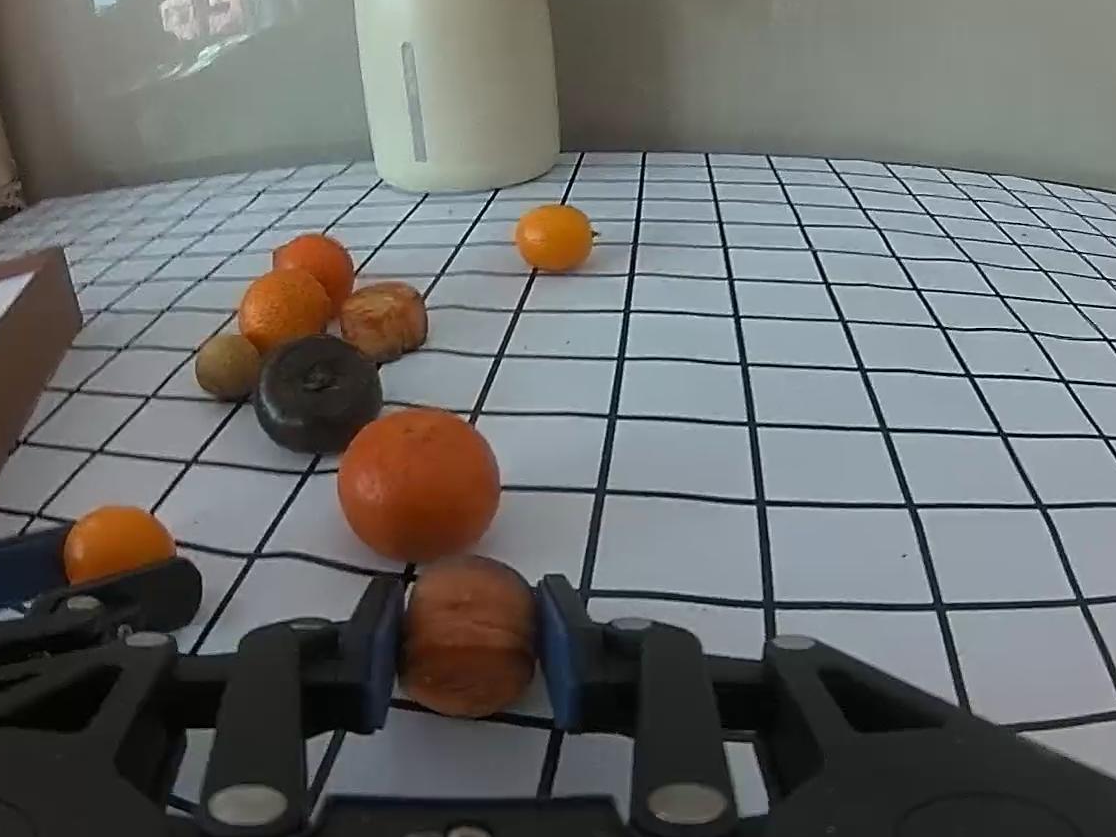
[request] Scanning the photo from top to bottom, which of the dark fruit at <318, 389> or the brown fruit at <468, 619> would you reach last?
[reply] The brown fruit
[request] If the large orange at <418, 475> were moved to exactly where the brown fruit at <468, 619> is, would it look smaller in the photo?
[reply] No
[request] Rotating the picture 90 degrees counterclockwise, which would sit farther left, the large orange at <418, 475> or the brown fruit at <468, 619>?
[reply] The large orange
